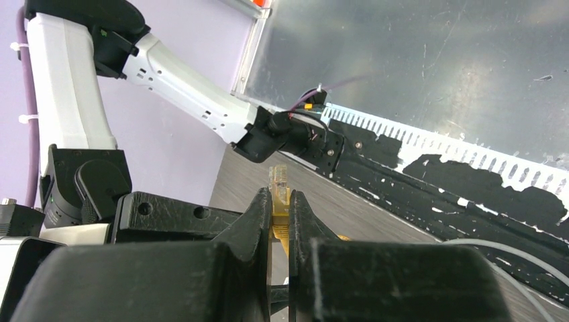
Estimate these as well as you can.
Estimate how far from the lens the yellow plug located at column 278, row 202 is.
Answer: Around 124 mm.
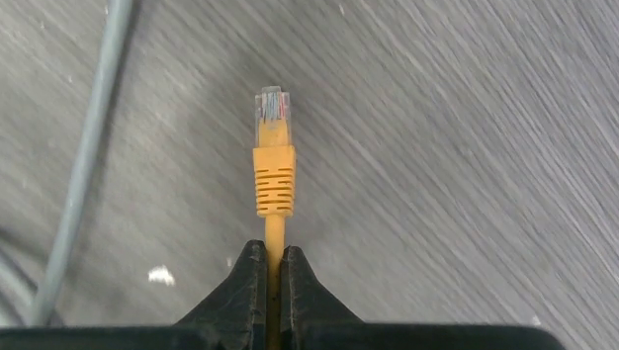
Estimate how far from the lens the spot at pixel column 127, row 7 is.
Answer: Around 140 mm.
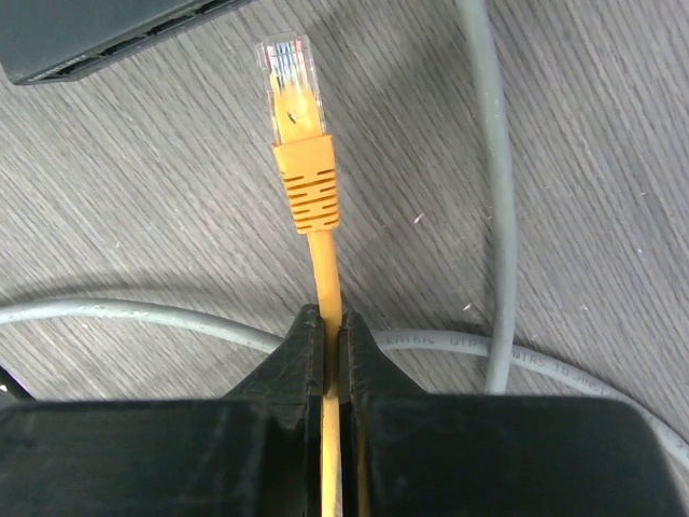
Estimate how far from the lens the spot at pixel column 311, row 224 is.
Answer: Around 113 mm.
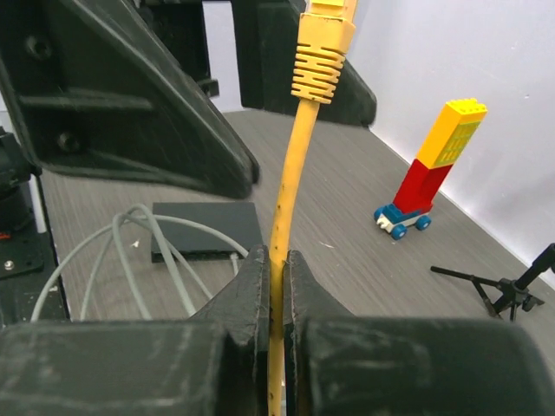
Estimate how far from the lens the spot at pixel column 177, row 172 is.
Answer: Around 113 mm.
